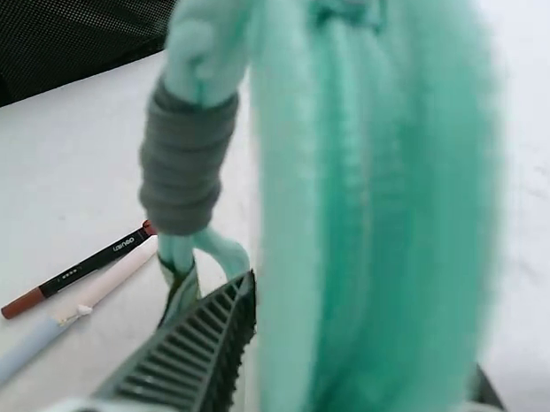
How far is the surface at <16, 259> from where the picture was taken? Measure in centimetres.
30.1 centimetres.
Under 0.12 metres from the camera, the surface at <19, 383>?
No.
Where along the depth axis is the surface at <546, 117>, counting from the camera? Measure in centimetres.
34.8 centimetres.
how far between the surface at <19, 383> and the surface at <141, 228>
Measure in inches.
4.5 inches.
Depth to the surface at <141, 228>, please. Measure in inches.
11.0 inches.
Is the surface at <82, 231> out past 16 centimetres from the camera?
Yes.
